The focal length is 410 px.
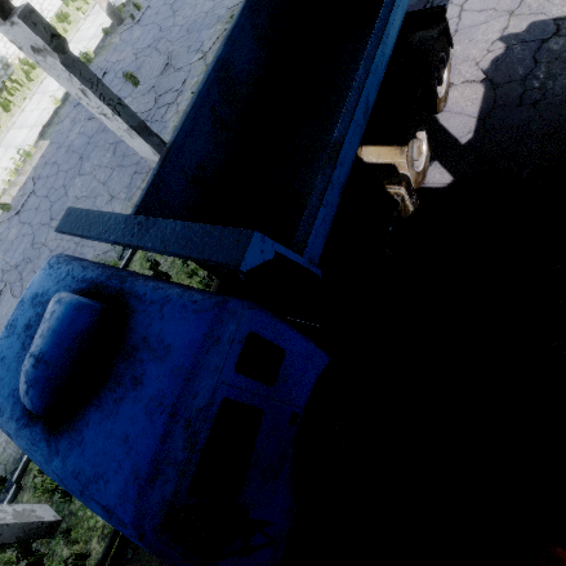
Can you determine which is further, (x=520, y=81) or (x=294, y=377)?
(x=520, y=81)

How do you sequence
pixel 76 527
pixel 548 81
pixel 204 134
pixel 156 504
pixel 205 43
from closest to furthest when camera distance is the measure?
pixel 156 504, pixel 204 134, pixel 548 81, pixel 76 527, pixel 205 43

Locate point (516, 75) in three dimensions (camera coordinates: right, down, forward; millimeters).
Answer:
(4037, -3626, 6988)

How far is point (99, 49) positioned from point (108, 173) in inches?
328

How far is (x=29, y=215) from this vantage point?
1303 centimetres

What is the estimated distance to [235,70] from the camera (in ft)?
20.7

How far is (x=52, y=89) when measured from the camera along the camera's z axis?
55.0 ft

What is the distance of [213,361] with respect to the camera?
311 cm

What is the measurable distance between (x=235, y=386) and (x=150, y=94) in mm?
12237

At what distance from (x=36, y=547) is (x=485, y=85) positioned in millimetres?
11530

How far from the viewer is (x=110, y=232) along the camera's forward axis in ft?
13.5

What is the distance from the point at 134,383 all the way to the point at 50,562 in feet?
21.5

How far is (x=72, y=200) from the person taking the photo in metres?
12.2

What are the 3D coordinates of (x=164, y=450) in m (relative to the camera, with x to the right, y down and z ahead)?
(-0.82, 1.12, 2.91)

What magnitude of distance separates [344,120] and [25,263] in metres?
11.3

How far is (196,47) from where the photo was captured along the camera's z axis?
1252cm

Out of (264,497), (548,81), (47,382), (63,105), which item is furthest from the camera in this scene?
(63,105)

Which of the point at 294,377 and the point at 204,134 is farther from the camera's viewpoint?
the point at 204,134

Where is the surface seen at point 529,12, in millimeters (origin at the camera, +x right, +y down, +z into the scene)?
(4553, -5039, 7351)

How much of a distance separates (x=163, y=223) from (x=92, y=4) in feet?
71.3

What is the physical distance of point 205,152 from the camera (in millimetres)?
6071

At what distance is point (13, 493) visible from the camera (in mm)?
8368

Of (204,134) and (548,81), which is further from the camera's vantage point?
(548,81)
